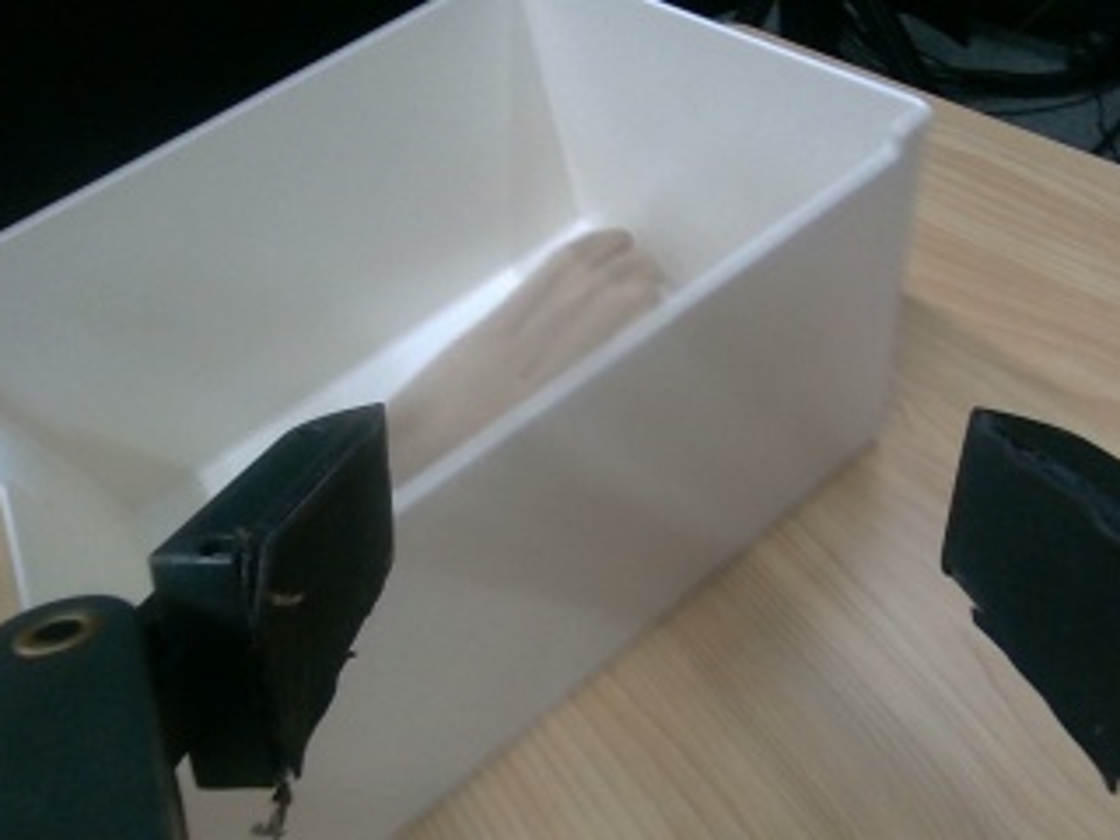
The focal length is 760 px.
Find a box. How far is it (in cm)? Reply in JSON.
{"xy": [694, 404], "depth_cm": 20.8}
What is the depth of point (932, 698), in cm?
24.9
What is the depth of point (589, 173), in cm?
37.9
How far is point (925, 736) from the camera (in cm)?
24.2
